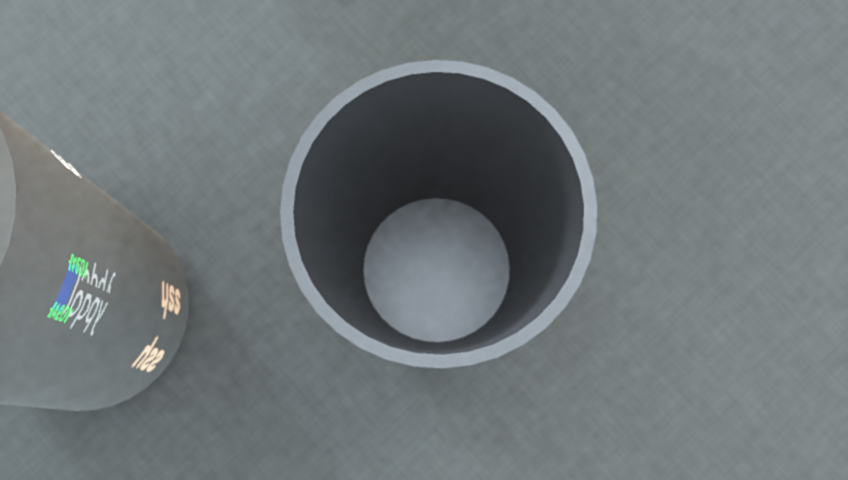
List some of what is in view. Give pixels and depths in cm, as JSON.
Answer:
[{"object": "cup", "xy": [438, 214], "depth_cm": 30.2}]

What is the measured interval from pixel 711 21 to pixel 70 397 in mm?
230

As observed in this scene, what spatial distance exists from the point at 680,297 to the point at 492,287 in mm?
59

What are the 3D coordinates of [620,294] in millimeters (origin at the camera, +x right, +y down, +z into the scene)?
(61, 17, 301)

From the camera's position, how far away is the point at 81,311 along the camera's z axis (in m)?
0.211

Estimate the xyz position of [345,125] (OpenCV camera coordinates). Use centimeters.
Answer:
(-1.9, -2.8, 23.5)

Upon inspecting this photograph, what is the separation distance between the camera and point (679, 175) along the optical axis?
30.8cm

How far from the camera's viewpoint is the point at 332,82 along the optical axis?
0.316 m

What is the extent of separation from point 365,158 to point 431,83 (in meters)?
0.034

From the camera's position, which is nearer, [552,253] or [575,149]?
[575,149]

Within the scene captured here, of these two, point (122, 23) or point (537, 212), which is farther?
point (122, 23)

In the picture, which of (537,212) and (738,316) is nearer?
(537,212)

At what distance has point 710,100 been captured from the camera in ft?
1.029

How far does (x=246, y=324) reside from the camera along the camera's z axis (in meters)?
0.299

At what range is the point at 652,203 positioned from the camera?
0.307 m

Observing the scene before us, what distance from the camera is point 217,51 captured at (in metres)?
0.318

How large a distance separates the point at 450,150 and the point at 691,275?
3.56 inches

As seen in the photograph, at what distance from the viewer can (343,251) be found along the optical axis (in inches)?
10.70
